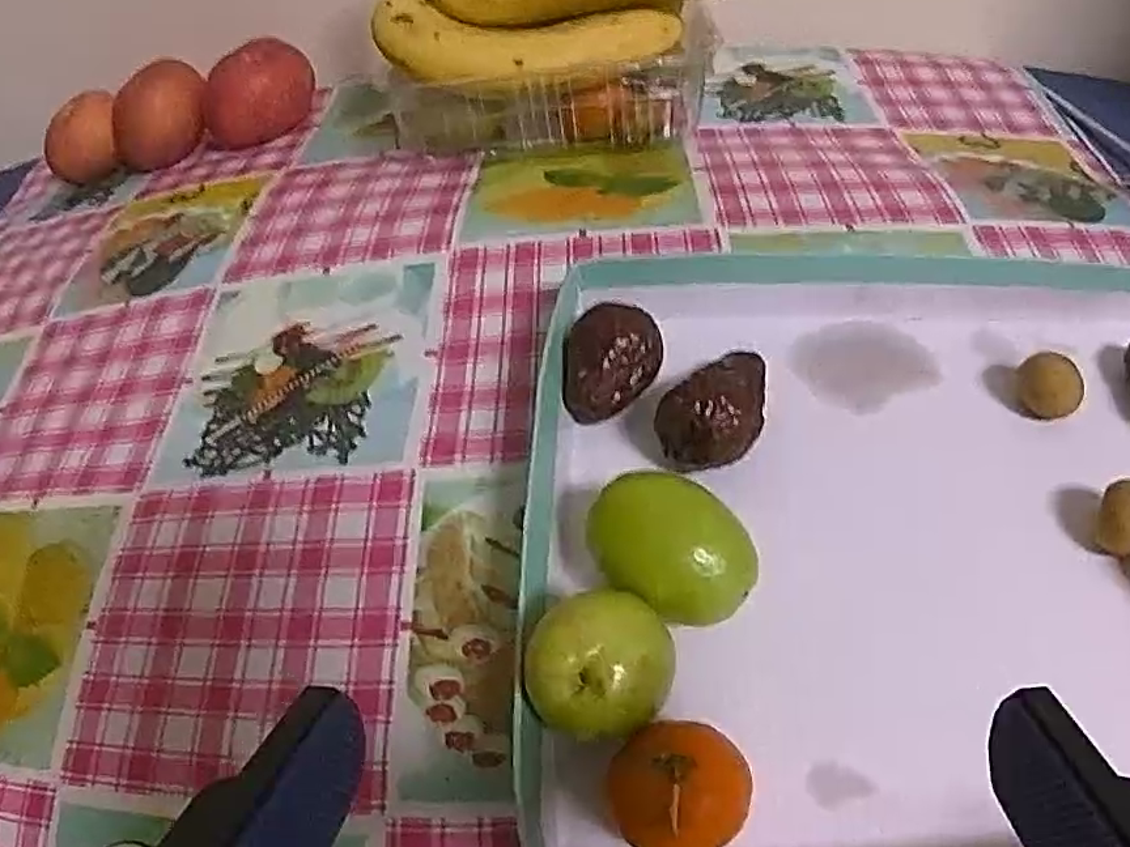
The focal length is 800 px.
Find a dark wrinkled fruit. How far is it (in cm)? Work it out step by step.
Pixel: (708, 420)
Endpoints: (661, 442), (764, 391)
Size in pixels = √((764 − 661)² + (442 − 391)²) = 115 px
Physical size ≈ 3.7 cm
Distance = focal length × physical size ÷ size in pixels = 800 × 3.7 ÷ 115 = 25.7 cm
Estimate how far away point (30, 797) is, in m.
0.183
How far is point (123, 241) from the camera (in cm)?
36.8
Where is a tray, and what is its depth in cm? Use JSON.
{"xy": [933, 574], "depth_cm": 23.6}
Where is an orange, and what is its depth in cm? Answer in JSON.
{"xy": [678, 780], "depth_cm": 17.1}
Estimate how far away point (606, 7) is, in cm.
38.4
